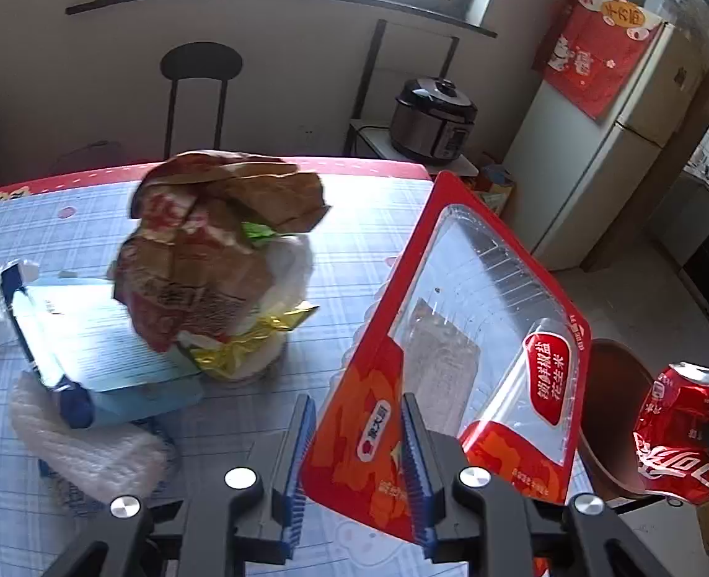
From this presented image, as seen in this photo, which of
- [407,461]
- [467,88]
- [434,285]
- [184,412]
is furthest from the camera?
[467,88]

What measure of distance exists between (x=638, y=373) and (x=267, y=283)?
602 millimetres

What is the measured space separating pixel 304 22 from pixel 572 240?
147.7cm

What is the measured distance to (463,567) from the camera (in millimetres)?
243

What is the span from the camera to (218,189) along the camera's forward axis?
0.764ft

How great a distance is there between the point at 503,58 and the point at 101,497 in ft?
6.109

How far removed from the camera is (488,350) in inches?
5.71

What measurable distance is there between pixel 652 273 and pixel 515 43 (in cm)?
196.0

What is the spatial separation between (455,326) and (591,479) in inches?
16.22

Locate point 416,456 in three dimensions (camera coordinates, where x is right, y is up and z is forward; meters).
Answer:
(0.015, -0.041, 0.086)

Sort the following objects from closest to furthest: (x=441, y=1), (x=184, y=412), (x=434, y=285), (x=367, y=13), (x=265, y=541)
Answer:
(x=265, y=541) → (x=434, y=285) → (x=184, y=412) → (x=367, y=13) → (x=441, y=1)

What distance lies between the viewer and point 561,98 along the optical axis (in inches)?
51.83

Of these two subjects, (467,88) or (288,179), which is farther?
(467,88)

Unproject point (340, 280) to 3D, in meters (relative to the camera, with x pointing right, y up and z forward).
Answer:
(-0.015, 0.009, 0.420)

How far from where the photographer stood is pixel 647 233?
2511mm

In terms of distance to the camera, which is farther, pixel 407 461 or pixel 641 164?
pixel 641 164

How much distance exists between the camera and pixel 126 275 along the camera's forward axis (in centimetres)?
21.2

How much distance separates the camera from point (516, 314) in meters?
0.159

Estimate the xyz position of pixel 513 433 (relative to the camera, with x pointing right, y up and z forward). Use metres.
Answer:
(0.062, -0.056, 0.131)

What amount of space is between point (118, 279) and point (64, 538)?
0.213 m

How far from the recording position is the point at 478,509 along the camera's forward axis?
6.6cm

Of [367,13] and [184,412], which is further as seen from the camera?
[367,13]

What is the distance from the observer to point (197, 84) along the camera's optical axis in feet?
3.480
